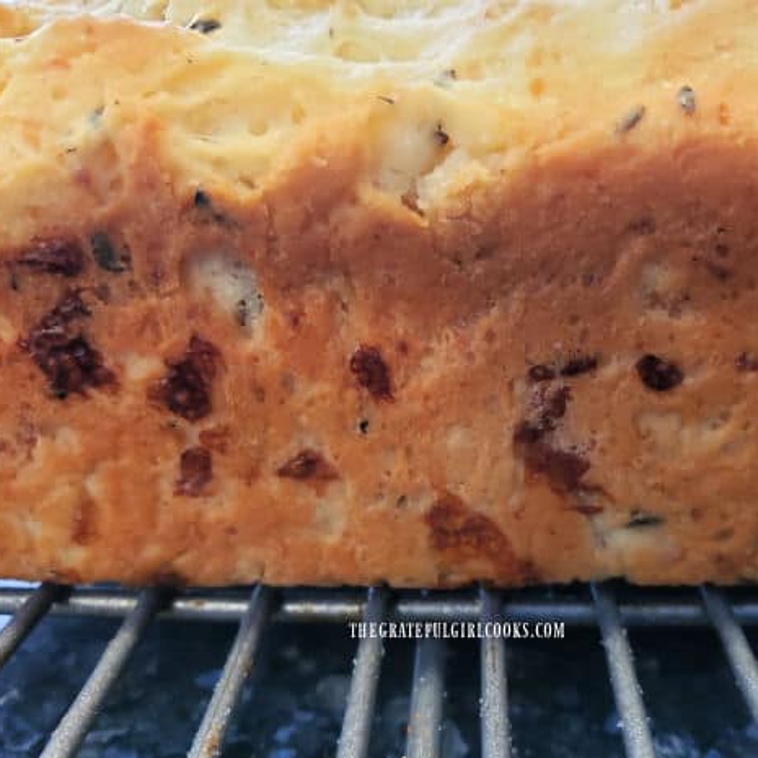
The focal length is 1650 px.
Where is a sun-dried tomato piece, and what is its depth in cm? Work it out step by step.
Pixel: (66, 349)
Opposite edges: (52, 308), (82, 392)
Span in the image = √((82 - 52)² + (392 - 308)²) = 89 px
True span ≈ 1.3 cm
Distance = focal length · true span / span in the image = 1650 · 1.3 / 89 = 24.1 cm
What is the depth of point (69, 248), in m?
0.238
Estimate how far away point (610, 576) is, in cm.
25.0
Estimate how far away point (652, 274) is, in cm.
23.6
